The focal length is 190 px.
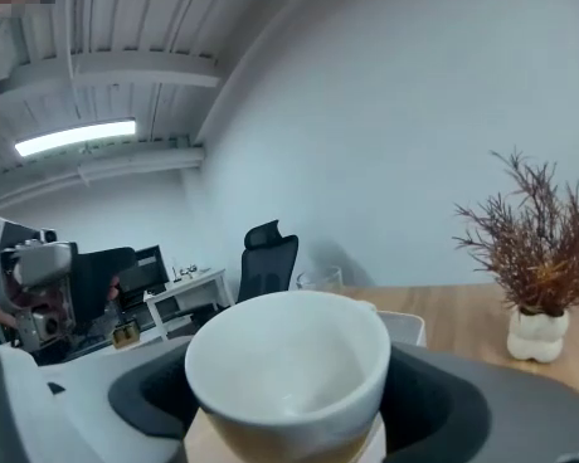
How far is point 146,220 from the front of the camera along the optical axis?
261.7 centimetres

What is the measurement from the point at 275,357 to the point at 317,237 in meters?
1.319

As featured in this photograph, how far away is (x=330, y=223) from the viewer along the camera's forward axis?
1.280 m

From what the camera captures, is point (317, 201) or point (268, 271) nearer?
point (268, 271)

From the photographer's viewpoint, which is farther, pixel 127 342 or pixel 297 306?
pixel 127 342

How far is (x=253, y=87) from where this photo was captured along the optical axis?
149.3 cm

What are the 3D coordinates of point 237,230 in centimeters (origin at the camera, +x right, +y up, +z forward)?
(-64.6, 1.2, 230.0)

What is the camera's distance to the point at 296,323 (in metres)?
0.091

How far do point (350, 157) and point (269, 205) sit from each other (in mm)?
865

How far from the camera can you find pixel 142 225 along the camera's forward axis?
8.462ft

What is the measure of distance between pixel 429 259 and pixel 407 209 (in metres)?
0.290

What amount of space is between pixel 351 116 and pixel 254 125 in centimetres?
95.9

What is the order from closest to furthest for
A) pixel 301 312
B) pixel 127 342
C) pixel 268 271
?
pixel 301 312, pixel 268 271, pixel 127 342

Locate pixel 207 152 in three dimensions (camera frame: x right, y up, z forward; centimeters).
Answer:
(-114.6, 111.6, 246.2)

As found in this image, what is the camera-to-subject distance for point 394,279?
3.351 feet

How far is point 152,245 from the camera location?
104.15 inches

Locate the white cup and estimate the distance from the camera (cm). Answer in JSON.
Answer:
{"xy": [292, 380], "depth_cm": 8.5}

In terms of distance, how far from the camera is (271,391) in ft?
0.264
